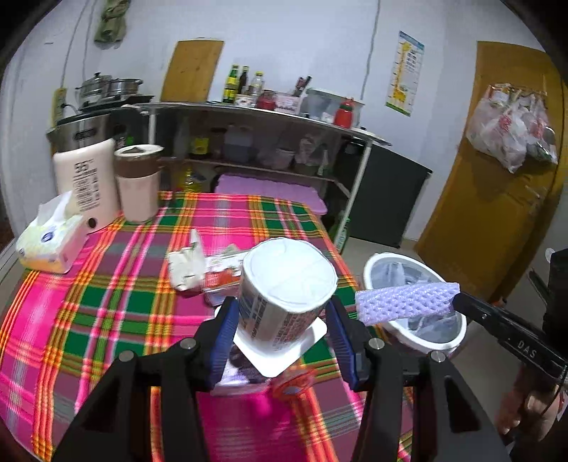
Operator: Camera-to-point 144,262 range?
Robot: 279 millimetres
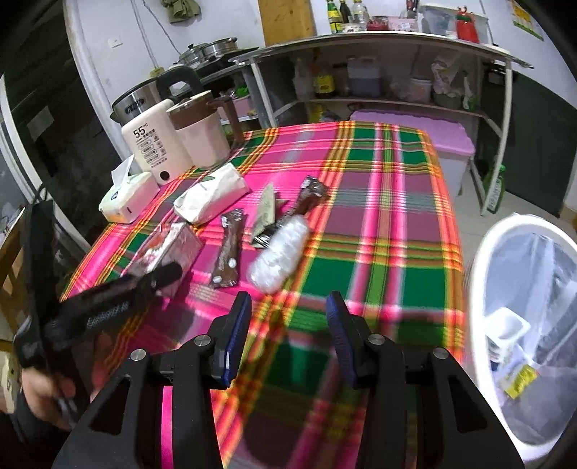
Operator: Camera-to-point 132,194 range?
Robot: 324 millimetres
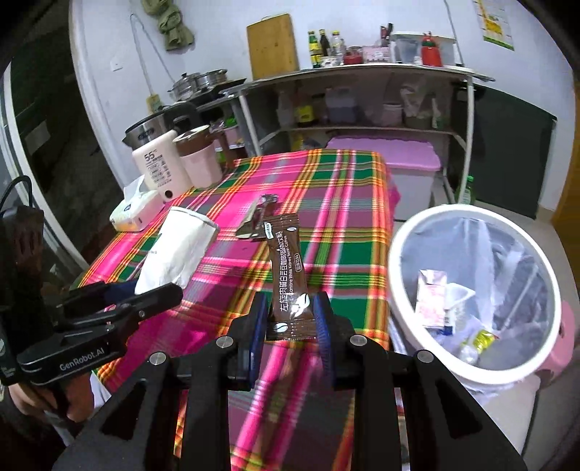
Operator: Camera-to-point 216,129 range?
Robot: 1028 millimetres
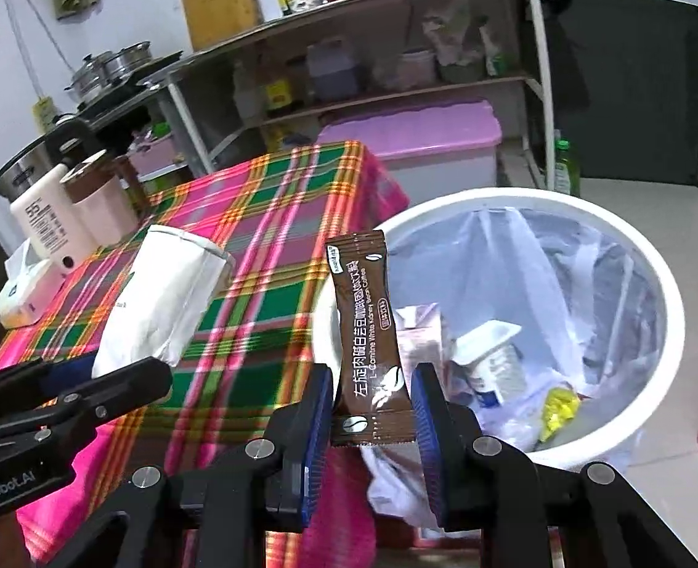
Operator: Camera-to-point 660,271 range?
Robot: 186 millimetres
